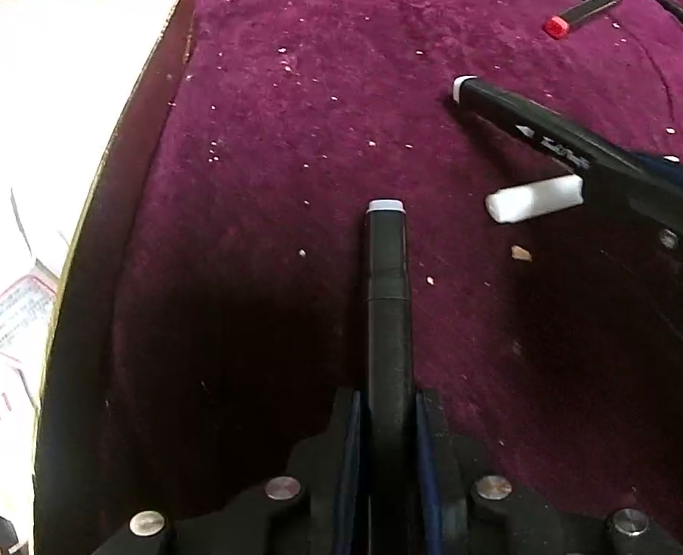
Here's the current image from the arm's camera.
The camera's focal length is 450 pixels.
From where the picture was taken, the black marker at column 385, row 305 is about 12.6 centimetres away.
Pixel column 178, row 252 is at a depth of 14.8 centimetres.
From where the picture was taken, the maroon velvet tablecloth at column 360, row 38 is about 20.7 centimetres away.
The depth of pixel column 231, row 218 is 15.5 centimetres.
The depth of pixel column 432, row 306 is 14.8 centimetres.
